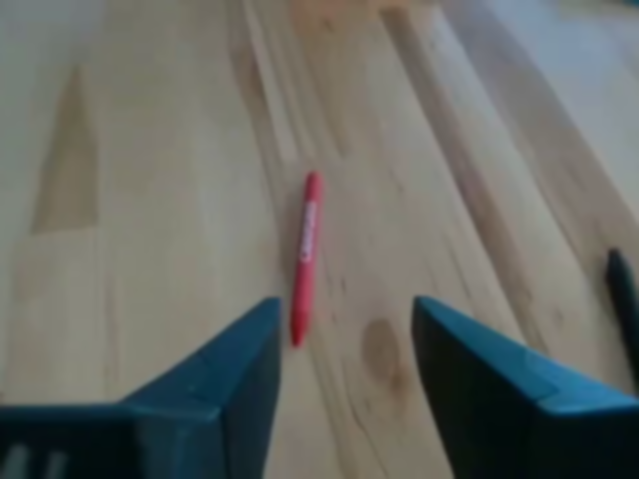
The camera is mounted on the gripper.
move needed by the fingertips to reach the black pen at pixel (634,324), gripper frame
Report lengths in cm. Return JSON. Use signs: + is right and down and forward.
{"right_cm": 13, "down_cm": 5, "forward_cm": 7}
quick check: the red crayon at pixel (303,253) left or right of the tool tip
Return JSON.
{"answer": "left"}
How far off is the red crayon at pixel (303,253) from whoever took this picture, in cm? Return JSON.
{"answer_cm": 20}
